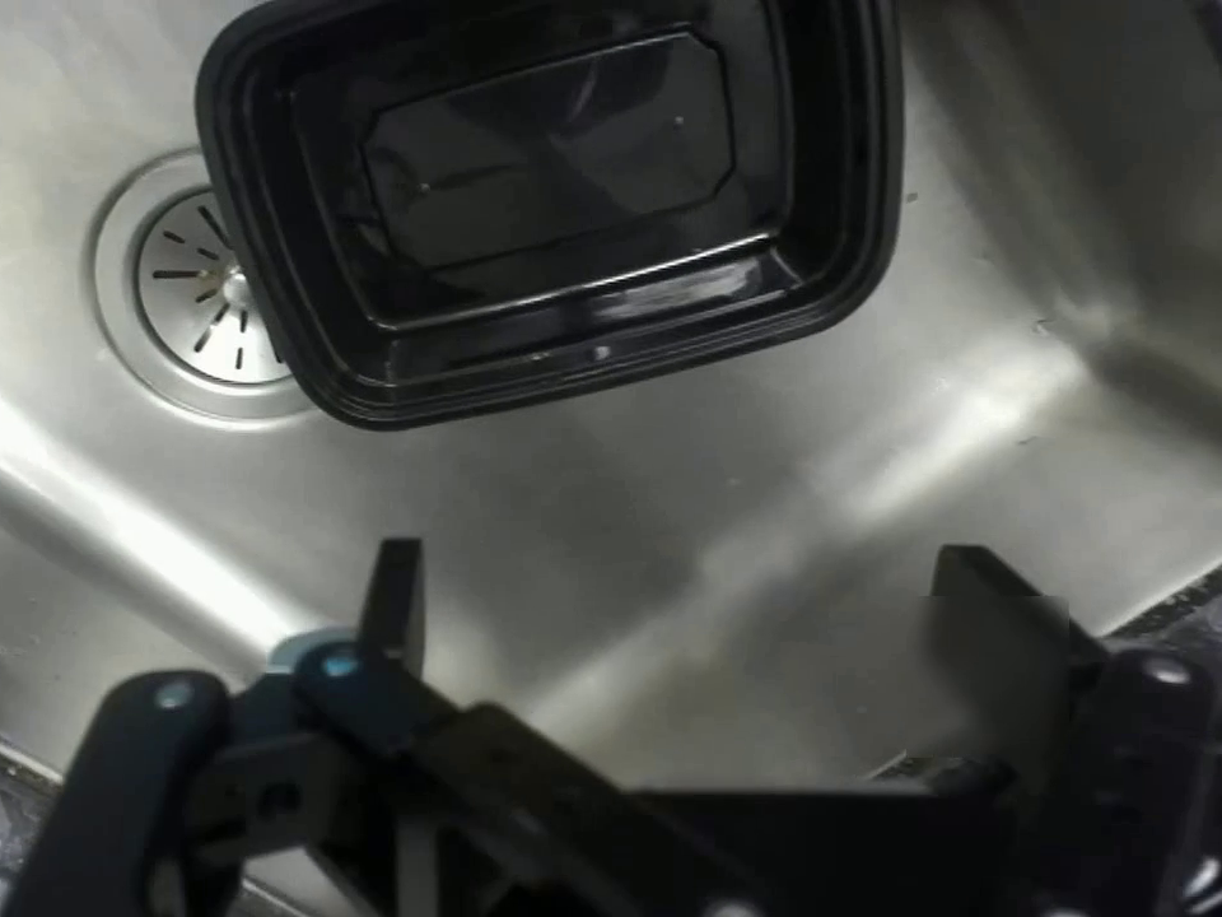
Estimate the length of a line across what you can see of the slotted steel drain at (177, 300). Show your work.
Real size ~ 9.9 cm
Edge pixels: (127, 186), (229, 418)
Size in the image = sqrt((229 - 127)**2 + (418 - 186)**2) = 253 px
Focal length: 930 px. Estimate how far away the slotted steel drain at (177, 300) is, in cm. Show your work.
Distance from the camera = focal length * real size / size in the image = 930 * 9.9 / 253 = 36.4 cm
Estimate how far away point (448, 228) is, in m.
0.36
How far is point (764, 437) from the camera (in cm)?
41.3
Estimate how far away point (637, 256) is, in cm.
36.7
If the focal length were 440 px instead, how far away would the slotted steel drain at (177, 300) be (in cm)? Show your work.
Distance from the camera = focal length * real size / size in the image = 440 * 9.9 / 253 = 17.2 cm
